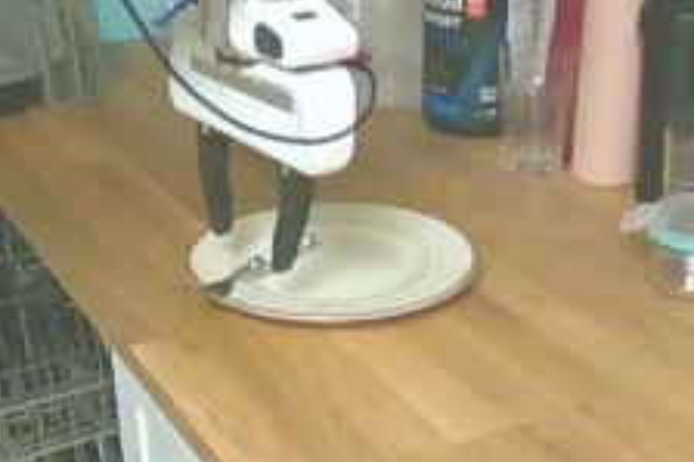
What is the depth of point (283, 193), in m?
0.940
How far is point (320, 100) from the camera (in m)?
0.871
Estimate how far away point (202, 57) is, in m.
0.967
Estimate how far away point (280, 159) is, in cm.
93.0
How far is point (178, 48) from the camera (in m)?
0.986
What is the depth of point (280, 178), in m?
0.937
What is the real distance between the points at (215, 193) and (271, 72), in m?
0.161
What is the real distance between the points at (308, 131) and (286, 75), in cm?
4.2
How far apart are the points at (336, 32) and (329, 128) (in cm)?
6.8
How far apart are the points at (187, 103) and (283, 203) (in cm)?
13.2
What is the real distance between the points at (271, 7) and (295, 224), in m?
0.169
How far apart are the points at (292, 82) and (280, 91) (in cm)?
3.3
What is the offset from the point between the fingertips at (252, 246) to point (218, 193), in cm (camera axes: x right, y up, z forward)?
-2.9, 4.4, 0.6
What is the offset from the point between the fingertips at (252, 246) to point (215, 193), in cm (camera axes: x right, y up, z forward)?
-3.1, 4.4, 0.4
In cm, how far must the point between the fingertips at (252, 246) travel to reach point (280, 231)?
6.2
